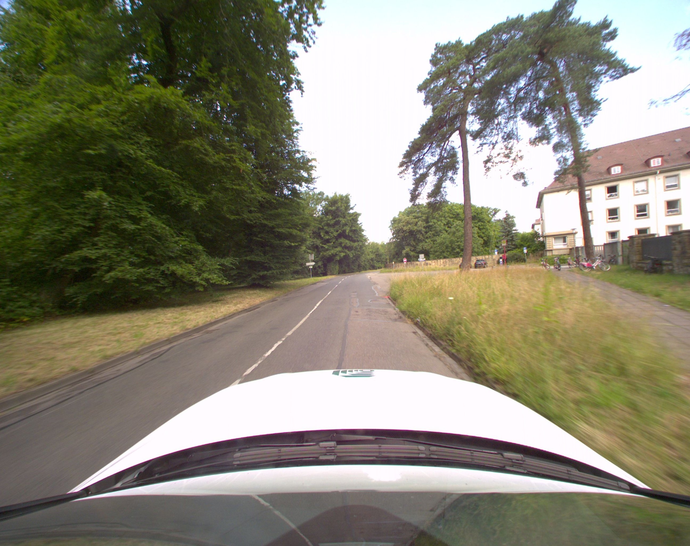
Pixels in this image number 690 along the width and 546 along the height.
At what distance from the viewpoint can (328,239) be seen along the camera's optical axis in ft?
193

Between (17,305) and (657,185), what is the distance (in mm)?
63722

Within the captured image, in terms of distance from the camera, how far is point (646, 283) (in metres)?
8.84

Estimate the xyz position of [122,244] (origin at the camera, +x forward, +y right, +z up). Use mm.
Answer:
(10189, -8954, 1037)

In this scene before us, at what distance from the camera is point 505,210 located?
5327cm

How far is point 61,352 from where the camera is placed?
523 centimetres

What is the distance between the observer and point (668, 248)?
522 inches

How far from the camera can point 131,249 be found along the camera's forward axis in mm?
10294

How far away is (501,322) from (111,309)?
1527cm

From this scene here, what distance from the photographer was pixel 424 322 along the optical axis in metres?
6.55

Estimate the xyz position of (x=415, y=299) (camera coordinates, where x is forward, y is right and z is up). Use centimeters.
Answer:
(794, 203, -84)

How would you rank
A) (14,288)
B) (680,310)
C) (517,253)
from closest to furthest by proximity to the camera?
(680,310) → (14,288) → (517,253)

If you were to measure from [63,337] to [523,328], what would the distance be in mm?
10031

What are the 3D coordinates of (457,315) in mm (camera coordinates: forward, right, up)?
(4958, 2068, -832)

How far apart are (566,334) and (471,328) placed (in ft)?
4.23

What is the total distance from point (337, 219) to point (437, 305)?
4989 centimetres

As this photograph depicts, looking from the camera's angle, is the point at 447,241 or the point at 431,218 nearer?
the point at 447,241

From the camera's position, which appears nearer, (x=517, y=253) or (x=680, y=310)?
(x=680, y=310)

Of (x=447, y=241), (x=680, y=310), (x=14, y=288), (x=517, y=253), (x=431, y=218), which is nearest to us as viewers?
(x=680, y=310)

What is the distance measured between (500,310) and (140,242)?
12.8 meters

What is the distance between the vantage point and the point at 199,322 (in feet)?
27.8

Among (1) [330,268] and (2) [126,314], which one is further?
(1) [330,268]

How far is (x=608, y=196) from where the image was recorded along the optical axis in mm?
39851
